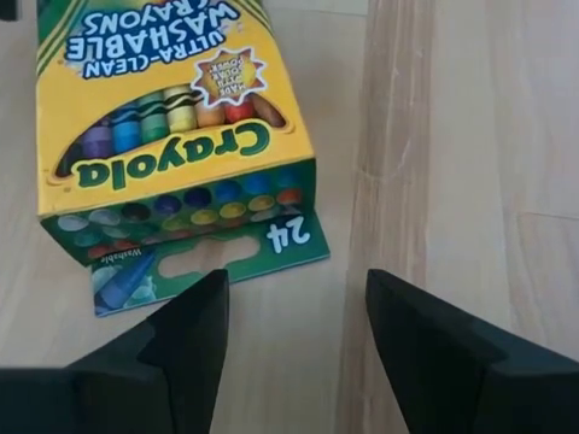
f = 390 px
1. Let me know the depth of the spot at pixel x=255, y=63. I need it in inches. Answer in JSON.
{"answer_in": 4.4}
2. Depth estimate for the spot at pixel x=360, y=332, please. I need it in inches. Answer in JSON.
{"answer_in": 4.3}
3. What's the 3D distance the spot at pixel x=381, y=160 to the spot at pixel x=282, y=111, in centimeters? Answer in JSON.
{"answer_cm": 4.2}
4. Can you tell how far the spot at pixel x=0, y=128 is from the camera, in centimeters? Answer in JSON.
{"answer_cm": 13.2}
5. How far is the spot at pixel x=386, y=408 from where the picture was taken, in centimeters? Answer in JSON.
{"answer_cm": 10.1}
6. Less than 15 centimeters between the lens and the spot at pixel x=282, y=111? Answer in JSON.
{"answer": true}
